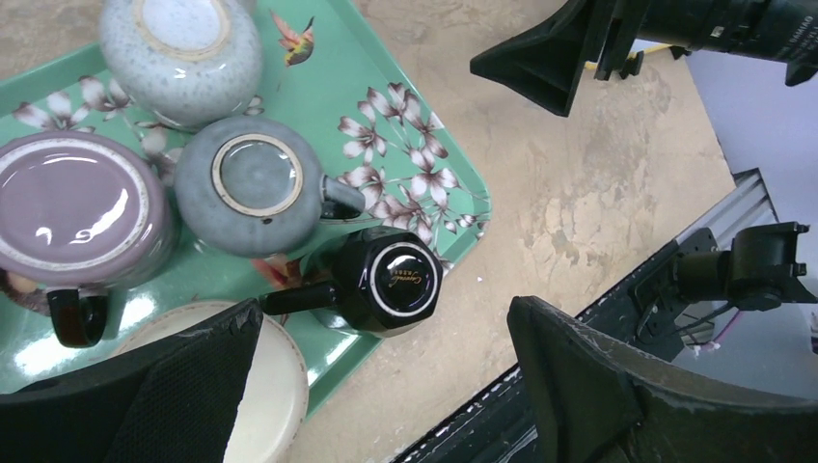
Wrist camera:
Estimate the left/right move needed to align the gripper with the purple mug at 89,229. (Unit: centimetres)
Answer:
left: 16.3 cm
Determine if the green flowered tray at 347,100 is positioned left of the end effector. Answer yes or no.
Answer:
yes
gripper axis vs the black mug at 370,294: inside 4.2 cm? Answer yes or no.
Answer:
no
